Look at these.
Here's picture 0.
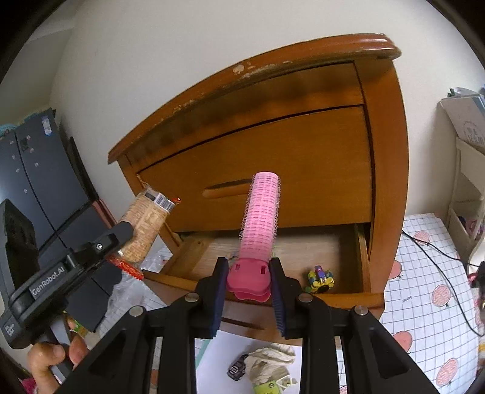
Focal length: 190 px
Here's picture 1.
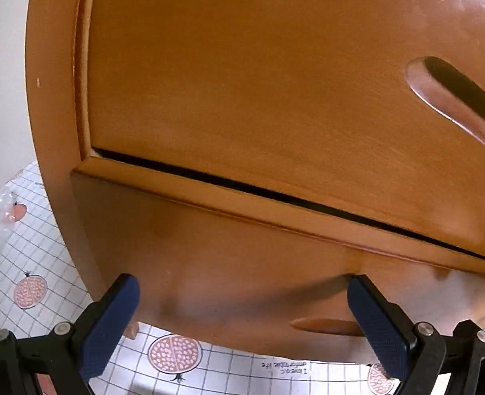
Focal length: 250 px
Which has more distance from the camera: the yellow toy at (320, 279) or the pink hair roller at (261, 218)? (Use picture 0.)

The yellow toy

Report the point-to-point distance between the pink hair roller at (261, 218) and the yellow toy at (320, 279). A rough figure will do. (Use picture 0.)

172 mm

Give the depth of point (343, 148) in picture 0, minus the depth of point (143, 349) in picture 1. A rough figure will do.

-96 mm

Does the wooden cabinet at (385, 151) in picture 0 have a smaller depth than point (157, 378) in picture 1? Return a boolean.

True

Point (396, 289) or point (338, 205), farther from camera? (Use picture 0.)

Point (396, 289)

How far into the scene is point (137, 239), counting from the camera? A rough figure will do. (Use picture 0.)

159 mm

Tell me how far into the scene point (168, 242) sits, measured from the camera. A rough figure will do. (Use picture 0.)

413 mm

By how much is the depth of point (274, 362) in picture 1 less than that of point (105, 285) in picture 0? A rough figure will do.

792 mm

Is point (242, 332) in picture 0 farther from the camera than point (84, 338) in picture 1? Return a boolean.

True

